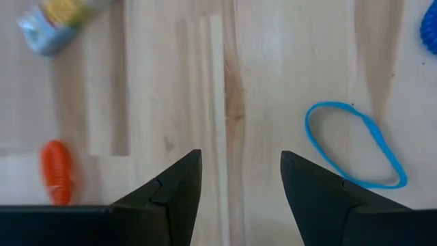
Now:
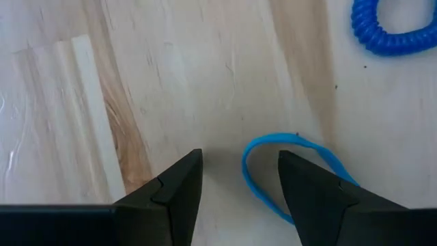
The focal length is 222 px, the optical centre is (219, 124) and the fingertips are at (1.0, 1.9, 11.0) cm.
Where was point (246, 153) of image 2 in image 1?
[310, 111]
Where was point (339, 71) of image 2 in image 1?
[398, 64]
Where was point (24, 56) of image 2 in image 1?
[180, 24]
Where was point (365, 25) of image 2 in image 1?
[431, 30]
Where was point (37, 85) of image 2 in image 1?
[184, 43]
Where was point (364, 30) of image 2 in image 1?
[429, 34]
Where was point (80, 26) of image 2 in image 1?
[217, 8]
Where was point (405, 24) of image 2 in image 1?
out of view
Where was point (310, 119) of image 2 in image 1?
[364, 95]
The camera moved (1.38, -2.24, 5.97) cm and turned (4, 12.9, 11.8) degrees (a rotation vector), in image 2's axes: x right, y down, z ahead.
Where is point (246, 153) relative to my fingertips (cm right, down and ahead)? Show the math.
Match in image 1: (310, 111)
Lens distortion: small
Corrected for the turn = (310, 111) rotated by (-4, -12.9, -11.8) degrees = (253, 115)
Disparity in y = 115 - 153 = -38 px
Pixels from centre = 115 - 124 = -9 px
Depth = (focal length × move down - pixels from centre × move ahead) / disparity = (222 × (-2.24) - (-9) × 5.97) / (-38) = (-497.28 - (-53.73)) / (-38) = -443.55 / (-38) = 11.7 cm
Right of the camera = (x - centre x) × depth / focal length = (246 - 219) × 11.7 / 222 = 1.4 cm
Down from the camera = (y - centre y) × depth / focal length = (153 - 124) × 11.7 / 222 = 1.5 cm
Offset = (right, down, depth) - fingertips = (1.4, 1.5, 11.7) - (1.0, 1.9, 11.0) = (0.4, -0.4, 0.7) cm
Between the fingers? maybe
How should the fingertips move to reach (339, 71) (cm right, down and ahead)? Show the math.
Match in image 1: (398, 64)
Lens distortion: small
Corrected for the turn = (398, 64) rotated by (-4, -12.9, -11.8) degrees = (314, 61)
Disparity in x = 314 - 339 = -25 px
Pixels from centre = 314 - 219 = 95 px
Depth = (focal length × move right - pixels from centre × move ahead) / disparity = (222 × 1.38 - 95 × 5.97) / (-25) = (306.36 - 567.15) / (-25) = -260.79 / (-25) = 10.4 cm
Right of the camera = (x - centre x) × depth / focal length = (339 - 219) × 10.4 / 222 = 5.6 cm
Down from the camera = (y - centre y) × depth / focal length = (71 - 124) × 10.4 / 222 = -2.5 cm
Offset = (right, down, depth) - fingertips = (5.6, -2.5, 10.4) - (1.0, 1.9, 11.0) = (4.6, -4.4, -0.6) cm
Between the fingers? no
